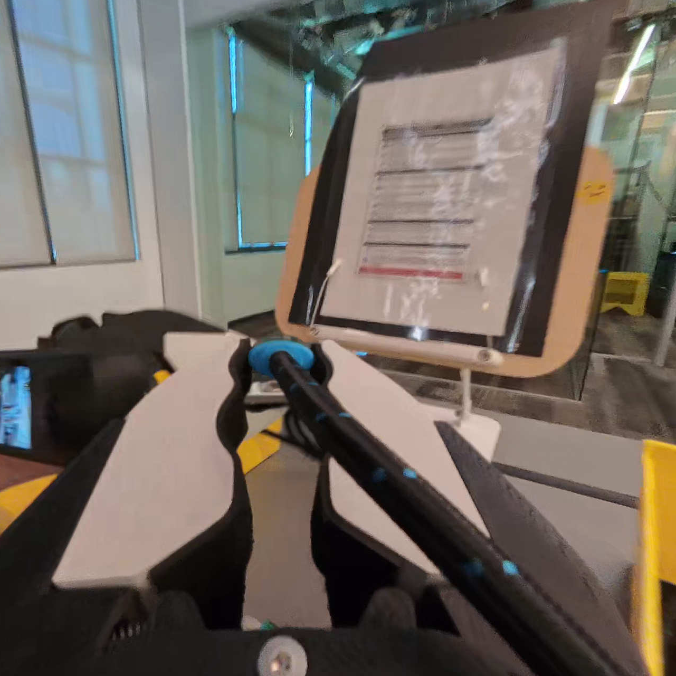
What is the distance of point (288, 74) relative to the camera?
5.14m

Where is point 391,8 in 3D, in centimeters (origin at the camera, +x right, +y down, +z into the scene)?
(40.8, -279.0, 392.2)

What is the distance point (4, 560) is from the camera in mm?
57

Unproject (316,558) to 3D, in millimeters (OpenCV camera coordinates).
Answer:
(-4, 42, 77)

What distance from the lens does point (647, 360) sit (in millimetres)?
3699

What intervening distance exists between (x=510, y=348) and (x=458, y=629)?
0.41 m

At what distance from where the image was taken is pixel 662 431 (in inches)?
92.43

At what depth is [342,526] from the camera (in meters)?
0.07

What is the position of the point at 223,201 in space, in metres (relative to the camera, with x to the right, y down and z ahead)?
(-1.217, -1.397, 4.387)

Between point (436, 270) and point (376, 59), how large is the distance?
29.9 cm

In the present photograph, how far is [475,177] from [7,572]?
510 millimetres

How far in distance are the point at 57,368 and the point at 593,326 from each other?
3.70 meters

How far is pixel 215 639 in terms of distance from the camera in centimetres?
4.9

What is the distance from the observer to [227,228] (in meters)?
4.48

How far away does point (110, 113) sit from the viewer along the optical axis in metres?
3.12

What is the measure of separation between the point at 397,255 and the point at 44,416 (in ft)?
1.39

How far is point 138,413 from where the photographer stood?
90 mm

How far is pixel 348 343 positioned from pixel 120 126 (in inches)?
141.32
